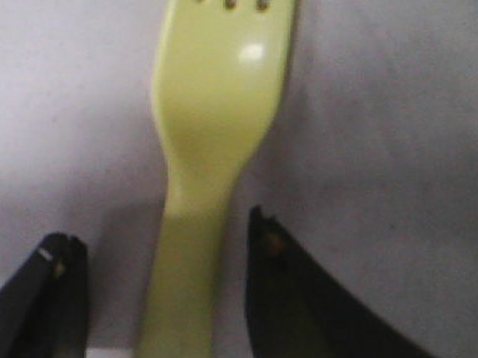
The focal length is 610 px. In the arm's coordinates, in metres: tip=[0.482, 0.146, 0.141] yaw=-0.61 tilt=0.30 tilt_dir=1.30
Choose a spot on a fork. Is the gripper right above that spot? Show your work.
Fork: at (223, 50)
Spot straight below the gripper: (168, 269)
Error right in the picture ≈ 0.012 m
Error up in the picture ≈ 0.042 m
Picture right, in the arm's axes = (cos(yaw), sin(yaw)) = (cos(-0.61), sin(-0.61)) = (0.820, -0.573)
Picture up, in the arm's axes = (-sin(yaw), cos(yaw)) = (0.573, 0.820)
Move = error right × picture right + error up × picture up = 0.012 × (0.820, -0.573) + 0.042 × (0.573, 0.820) = (0.034, 0.028) m
Target = tip + move = (0.482, 0.146) + (0.034, 0.028) = (0.516, 0.174) m
Length of the move = √(0.034² + 0.028²) = 0.044 m
Lined up (within 0.02 m)? 0.044 ≥ 0.02, so no
